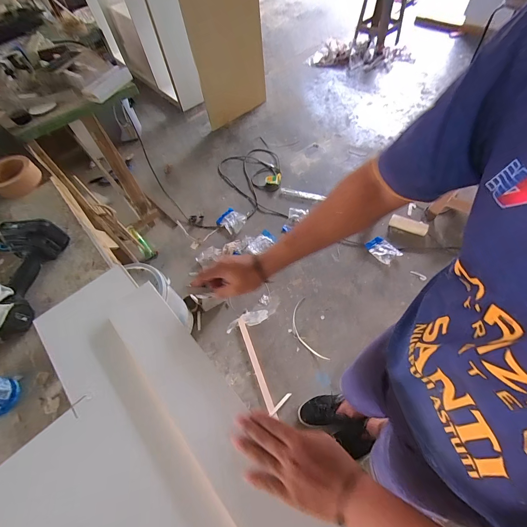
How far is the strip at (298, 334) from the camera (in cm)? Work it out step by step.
Opposite edges: (301, 299), (327, 361)
Physical size ≈ 32.3 cm
Apparent size = √((327 - 301)² + (361 - 299)²) = 67 px
Focal length ≈ 270 px
Depth = focal length × physical size / apparent size = 270 × 32.3 / 67 = 130.2 cm
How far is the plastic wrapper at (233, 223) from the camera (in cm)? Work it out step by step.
Opposite edges: (221, 215), (241, 229)
Physical size ≈ 15.5 cm
Apparent size = √((241 - 221)² + (229 - 215)²) = 24 px
Depth = focal length × physical size / apparent size = 270 × 15.5 / 24 = 174.4 cm
